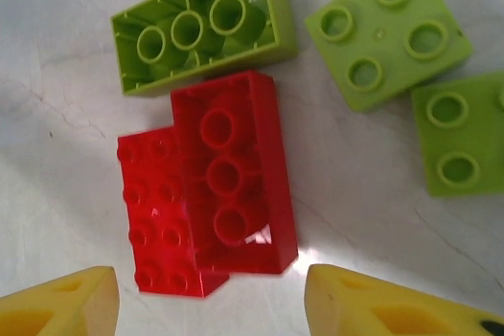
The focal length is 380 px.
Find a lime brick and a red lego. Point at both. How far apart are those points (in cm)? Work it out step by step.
Lime brick: pixel (465, 117), depth ≈ 9.6 cm
Red lego: pixel (148, 155), depth ≈ 14.2 cm
Offset across the image ≈ 8.9 cm
Depth offset = 14.2 − 9.6 = 4.6 cm
Straight-line distance = √(offset across the image² + depth offset²) = √(8.9² + 4.6²) = 10.0 cm
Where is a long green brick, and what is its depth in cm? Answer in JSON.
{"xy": [222, 22], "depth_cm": 12.4}
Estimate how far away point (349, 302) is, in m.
0.070
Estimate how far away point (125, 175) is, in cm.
14.9
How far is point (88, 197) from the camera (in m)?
0.189
